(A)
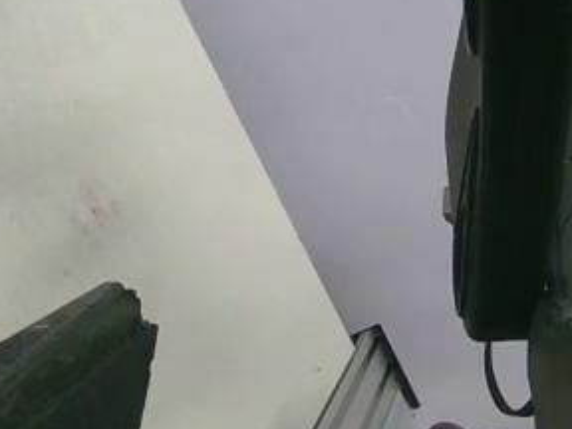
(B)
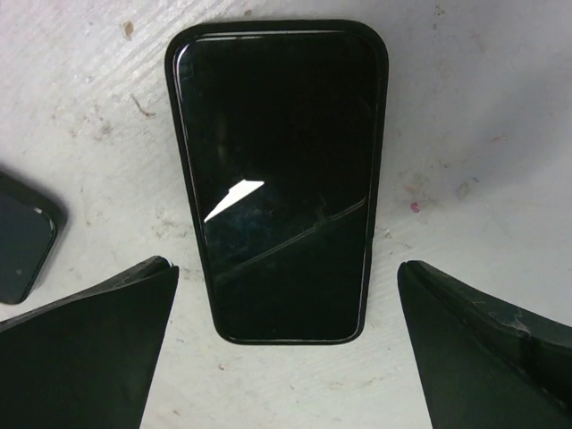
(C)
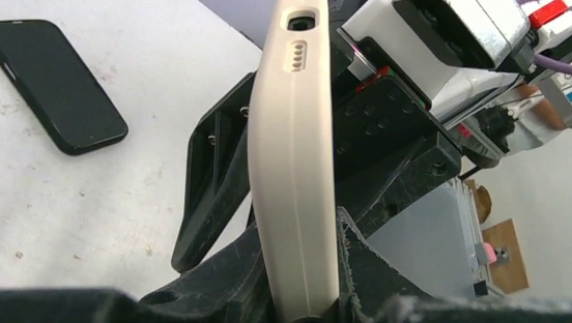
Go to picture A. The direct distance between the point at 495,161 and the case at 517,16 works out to 0.024 m.
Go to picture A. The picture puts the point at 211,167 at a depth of 0.668 m.
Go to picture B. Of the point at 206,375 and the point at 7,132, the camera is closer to the point at 7,132.
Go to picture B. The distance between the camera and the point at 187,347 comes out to 0.226 m.
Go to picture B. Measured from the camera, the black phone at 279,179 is 0.150 m away.
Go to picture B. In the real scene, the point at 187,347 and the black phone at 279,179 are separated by 0.130 m, point to point.
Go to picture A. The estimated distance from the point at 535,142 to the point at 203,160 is 0.549 m.
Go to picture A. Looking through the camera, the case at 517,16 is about 0.106 m away.
